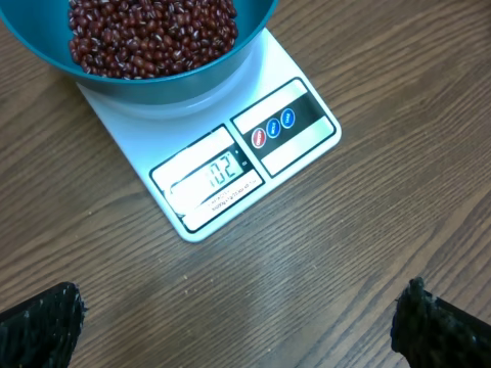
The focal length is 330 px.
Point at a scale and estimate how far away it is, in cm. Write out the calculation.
Pixel: (217, 146)
Edges: (134, 167), (291, 59)
Span in pixels = sqrt((291 - 134)**2 + (167 - 59)**2) = 191 px
Real span ~ 15.1 cm
Depth = focal length * real span / span in pixels = 330 * 15.1 / 191 = 26.1 cm
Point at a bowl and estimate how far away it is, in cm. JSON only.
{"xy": [35, 18], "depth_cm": 20.3}
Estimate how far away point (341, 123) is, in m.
0.284
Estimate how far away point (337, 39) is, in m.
0.302
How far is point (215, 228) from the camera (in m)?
0.242
